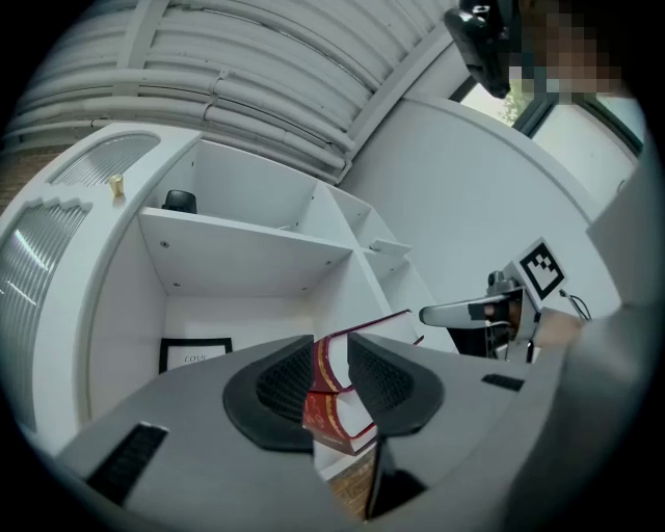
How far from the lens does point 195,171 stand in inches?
13.11

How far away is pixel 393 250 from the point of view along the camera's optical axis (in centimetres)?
44.8

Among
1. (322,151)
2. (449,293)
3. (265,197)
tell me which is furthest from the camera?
(322,151)

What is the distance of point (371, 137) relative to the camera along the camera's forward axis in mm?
1135

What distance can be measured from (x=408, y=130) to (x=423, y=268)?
3.227 feet

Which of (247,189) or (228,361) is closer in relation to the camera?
(228,361)

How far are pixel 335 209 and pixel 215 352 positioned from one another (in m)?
0.461

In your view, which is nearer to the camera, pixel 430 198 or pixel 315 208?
pixel 315 208

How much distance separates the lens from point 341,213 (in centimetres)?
44.1

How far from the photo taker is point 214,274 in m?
0.270

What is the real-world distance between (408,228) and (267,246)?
0.842 metres

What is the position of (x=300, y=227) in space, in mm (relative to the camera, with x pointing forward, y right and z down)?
(579, -114, -132)

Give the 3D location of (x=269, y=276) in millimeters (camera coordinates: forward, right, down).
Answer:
(337, -137, 34)

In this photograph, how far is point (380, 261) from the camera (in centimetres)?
45.8

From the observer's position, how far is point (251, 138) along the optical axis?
2.578 feet

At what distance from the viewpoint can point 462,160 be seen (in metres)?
0.607

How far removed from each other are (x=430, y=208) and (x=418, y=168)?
28.7cm
